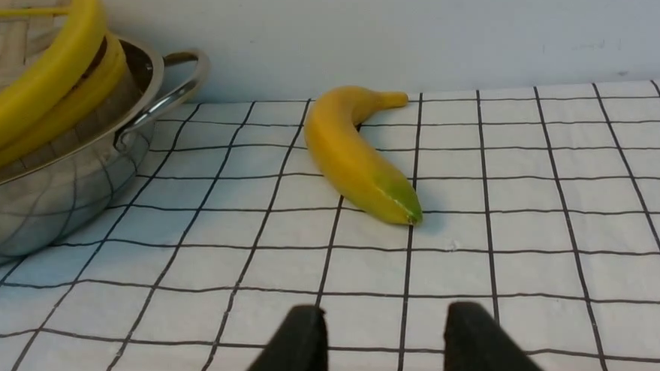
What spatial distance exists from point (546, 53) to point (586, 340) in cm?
30.3

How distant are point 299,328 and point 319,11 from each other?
0.480 m

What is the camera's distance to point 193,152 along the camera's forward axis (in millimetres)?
541

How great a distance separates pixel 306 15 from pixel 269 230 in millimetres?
207

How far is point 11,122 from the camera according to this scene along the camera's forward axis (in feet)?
1.270

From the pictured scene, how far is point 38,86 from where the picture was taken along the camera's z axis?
15.48 inches

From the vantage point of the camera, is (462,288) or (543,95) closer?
(462,288)

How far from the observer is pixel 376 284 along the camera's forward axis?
15.10 inches

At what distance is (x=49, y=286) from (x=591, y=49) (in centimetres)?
44.3

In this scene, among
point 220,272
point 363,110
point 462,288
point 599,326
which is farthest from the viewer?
point 363,110

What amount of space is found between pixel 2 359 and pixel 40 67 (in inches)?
6.38

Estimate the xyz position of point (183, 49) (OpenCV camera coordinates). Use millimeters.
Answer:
(-124, -115, 583)

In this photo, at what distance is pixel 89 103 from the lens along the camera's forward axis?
0.434 m

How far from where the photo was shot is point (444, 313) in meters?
0.356

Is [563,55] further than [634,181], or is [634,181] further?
[563,55]

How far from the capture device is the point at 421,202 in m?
0.447

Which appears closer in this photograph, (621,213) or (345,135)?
(621,213)

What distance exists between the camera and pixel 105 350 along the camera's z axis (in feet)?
1.196

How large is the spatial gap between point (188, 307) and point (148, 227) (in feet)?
0.305

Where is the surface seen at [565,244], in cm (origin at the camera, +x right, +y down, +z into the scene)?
(13.8, 3.4, 39.3)

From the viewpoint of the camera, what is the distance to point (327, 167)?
0.464m

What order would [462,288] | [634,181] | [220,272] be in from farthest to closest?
[634,181], [220,272], [462,288]

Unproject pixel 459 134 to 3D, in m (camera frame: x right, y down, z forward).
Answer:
(0.100, -0.039, 0.522)
